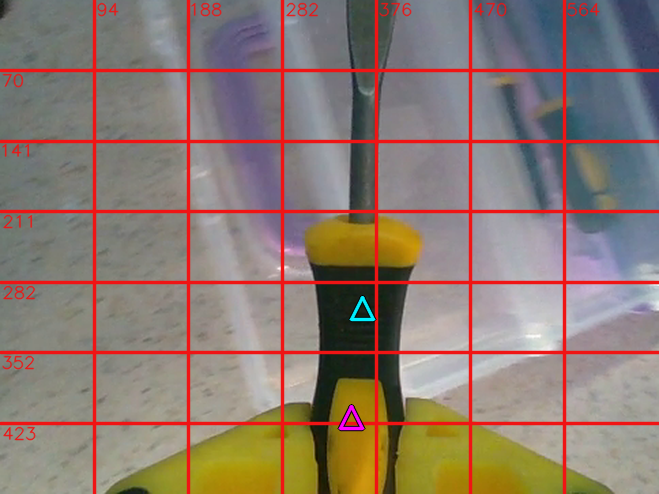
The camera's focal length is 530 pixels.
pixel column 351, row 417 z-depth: 8 centimeters.
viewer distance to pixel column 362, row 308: 8 centimeters.
